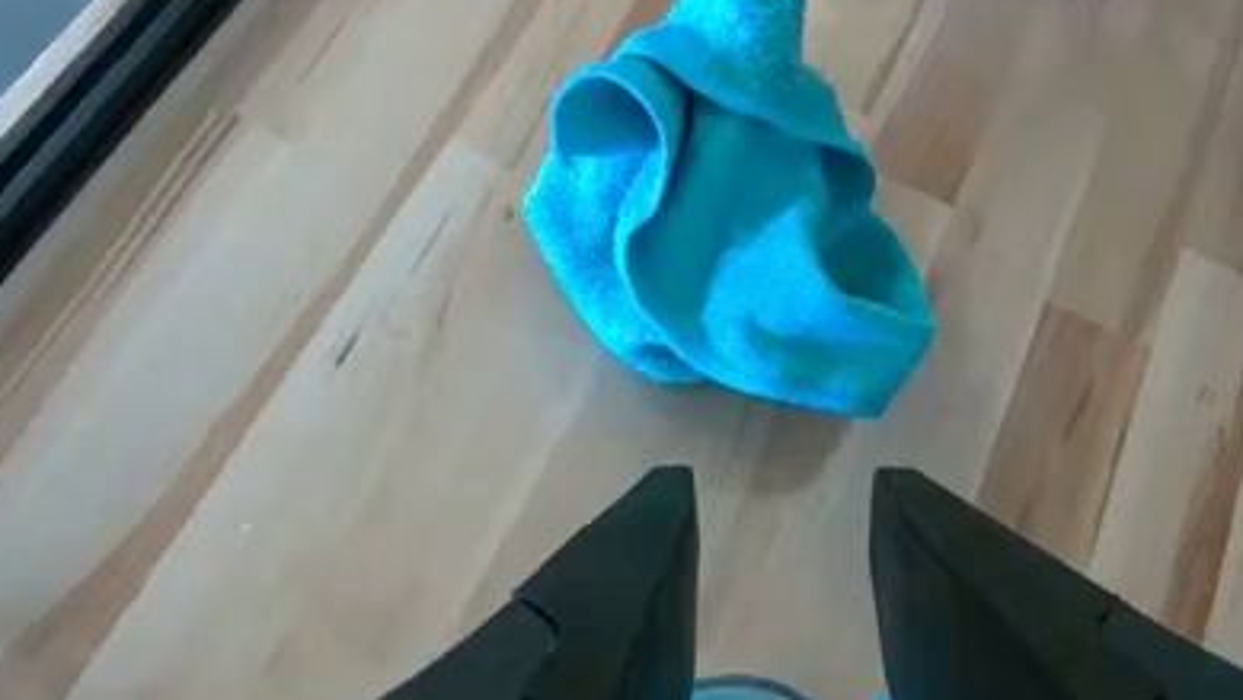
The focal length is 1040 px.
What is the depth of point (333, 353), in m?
0.341
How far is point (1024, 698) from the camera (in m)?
0.067
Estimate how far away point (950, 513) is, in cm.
9.1
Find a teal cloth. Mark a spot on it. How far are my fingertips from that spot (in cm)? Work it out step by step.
Where the fingertips would meet: at (796, 523), depth ≈ 11.0 cm
Teal cloth: at (733, 266), depth ≈ 31.4 cm
Ahead = object depth − fingertip depth = 31.4 − 11.0 = 20.4 cm
Right of the fingertips ≈ 0.0 cm
Down from the fingertips ≈ -4.2 cm
Distance = √(ahead² + right² + down²) = √(20.4² + 0.0² + (-4.2)²) = 20.8 cm
